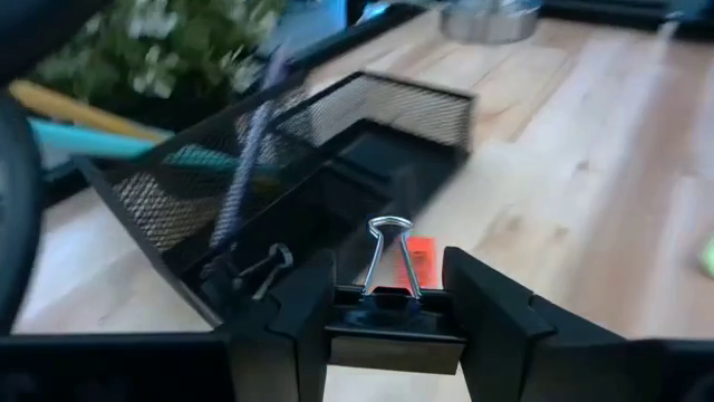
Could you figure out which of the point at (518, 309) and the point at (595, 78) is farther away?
the point at (595, 78)
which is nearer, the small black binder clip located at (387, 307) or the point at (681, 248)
the small black binder clip located at (387, 307)
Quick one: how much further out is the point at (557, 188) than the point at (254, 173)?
6.9 cm
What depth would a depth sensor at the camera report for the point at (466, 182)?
26.7 cm
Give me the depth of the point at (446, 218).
24.1 cm
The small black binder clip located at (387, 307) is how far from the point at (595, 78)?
41.0 cm
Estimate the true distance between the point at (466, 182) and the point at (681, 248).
13.1 cm
